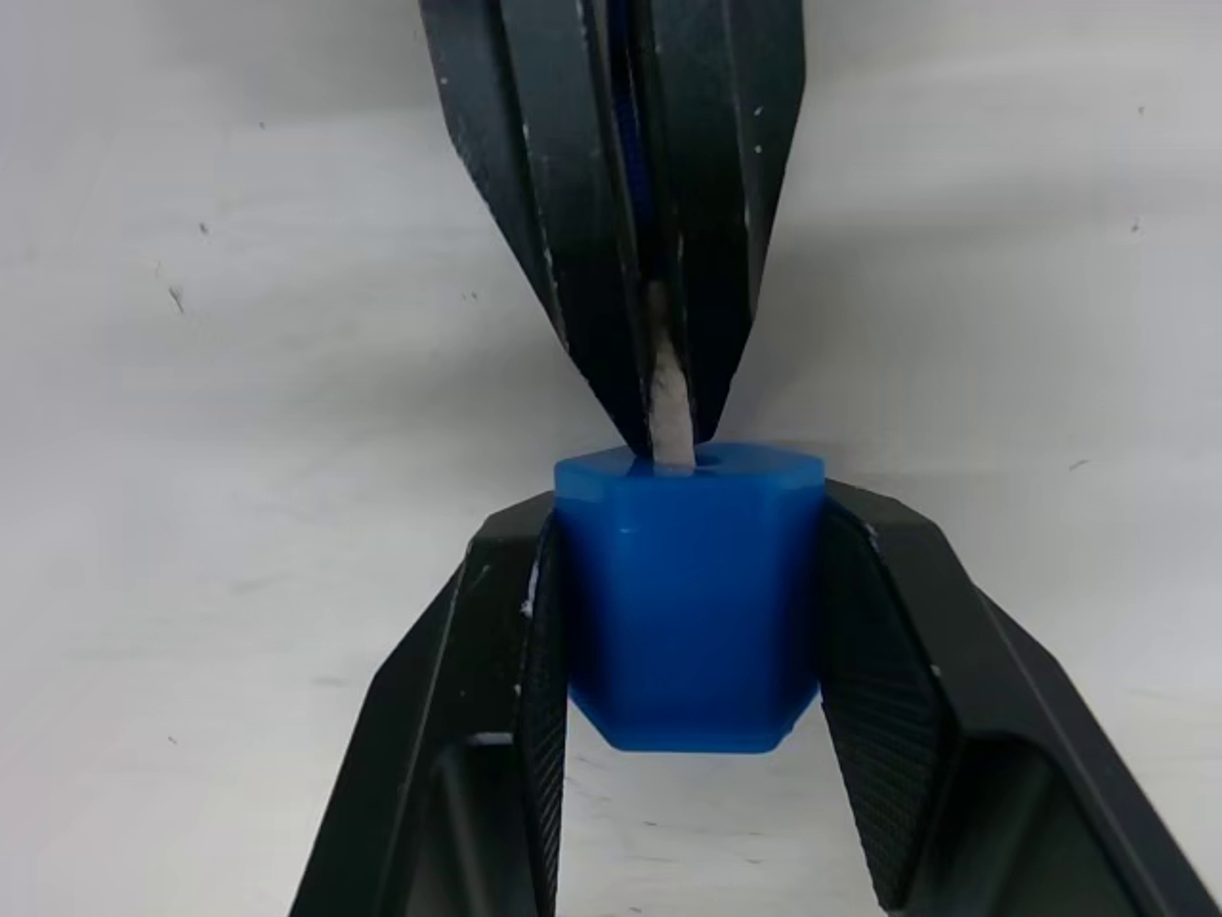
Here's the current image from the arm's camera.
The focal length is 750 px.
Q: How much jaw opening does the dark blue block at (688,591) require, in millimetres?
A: about 26 mm
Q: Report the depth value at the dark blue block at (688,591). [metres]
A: about 0.076 m
